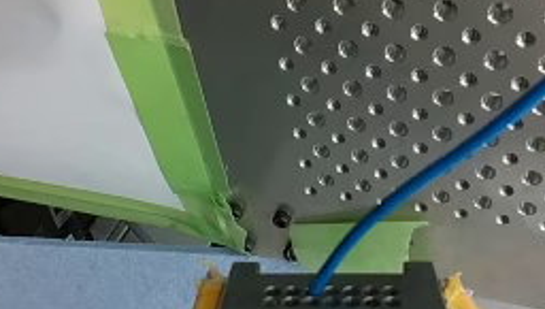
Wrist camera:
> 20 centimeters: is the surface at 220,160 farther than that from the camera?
yes
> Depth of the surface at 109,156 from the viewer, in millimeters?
approximately 394 millimeters
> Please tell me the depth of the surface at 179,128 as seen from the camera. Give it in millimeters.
approximately 349 millimeters
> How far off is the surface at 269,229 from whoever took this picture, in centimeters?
approximately 38.0 centimeters
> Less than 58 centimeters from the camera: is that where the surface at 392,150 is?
yes
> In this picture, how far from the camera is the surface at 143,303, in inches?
approximately 17.9 inches
